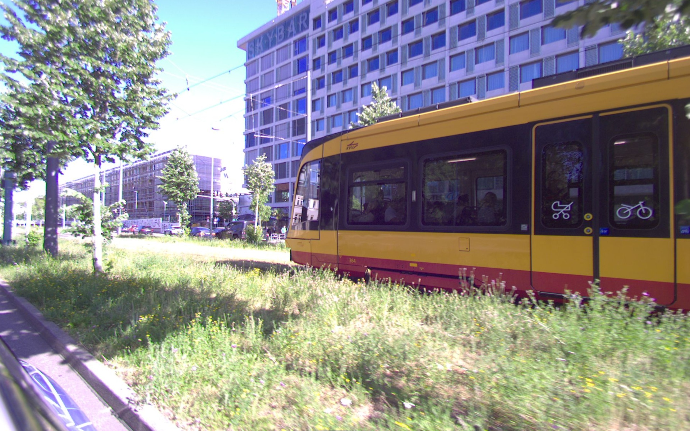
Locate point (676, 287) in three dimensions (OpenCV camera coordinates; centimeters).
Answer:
(387, 82, 412)

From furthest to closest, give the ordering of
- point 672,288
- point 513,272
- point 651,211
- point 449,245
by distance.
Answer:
1. point 449,245
2. point 513,272
3. point 651,211
4. point 672,288

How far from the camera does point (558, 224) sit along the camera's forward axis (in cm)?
487

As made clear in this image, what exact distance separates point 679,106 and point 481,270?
120 inches

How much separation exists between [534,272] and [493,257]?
1.91ft

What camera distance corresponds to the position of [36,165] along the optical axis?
15053mm

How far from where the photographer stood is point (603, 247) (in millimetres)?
4555

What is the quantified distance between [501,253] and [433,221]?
1223 millimetres

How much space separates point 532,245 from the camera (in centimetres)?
509

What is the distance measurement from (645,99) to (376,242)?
14.3 ft

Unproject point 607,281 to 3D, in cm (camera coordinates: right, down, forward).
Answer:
(336, 82, 450)

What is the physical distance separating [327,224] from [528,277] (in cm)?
396

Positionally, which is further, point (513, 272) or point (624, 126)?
point (513, 272)

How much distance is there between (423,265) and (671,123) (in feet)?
12.1

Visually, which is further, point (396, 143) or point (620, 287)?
point (396, 143)

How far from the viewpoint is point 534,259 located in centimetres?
507

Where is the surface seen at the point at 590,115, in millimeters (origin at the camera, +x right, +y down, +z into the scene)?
(3310, -1262, 4725)

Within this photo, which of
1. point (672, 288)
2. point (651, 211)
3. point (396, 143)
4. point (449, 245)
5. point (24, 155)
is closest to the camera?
point (672, 288)

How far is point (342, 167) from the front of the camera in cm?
748

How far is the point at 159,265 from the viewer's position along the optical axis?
33.9 feet

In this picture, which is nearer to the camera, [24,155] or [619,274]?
[619,274]

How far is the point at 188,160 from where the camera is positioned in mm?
30380

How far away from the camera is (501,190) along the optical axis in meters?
5.75
